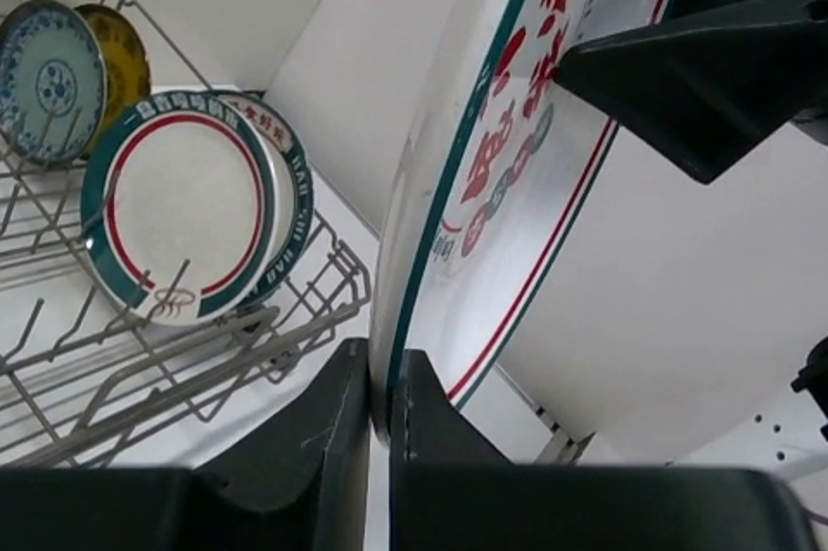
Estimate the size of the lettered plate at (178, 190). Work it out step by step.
Physical span ≈ 19.9 cm
Edges: (180, 92), (180, 325)
Span in the image = 325 - 92 = 233 px
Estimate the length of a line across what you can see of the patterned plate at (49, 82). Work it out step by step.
Physical span ≈ 14.5 cm
Edges: (47, 0), (47, 163)
Span in the image = 163 - 0 = 163 px
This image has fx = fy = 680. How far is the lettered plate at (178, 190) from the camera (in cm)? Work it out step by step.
Distance = focal length · physical span / span in the image = 680 · 19.9 / 233 = 58.1 cm
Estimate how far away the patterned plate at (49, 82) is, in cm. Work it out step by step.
Distance = focal length · physical span / span in the image = 680 · 14.5 / 163 = 60.5 cm
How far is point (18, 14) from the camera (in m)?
0.620
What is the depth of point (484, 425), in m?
0.839
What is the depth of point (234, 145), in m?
0.602
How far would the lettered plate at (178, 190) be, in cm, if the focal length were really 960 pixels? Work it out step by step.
Distance = focal length · physical span / span in the image = 960 · 19.9 / 233 = 82.0 cm
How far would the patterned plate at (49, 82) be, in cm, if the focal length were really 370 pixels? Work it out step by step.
Distance = focal length · physical span / span in the image = 370 · 14.5 / 163 = 32.9 cm
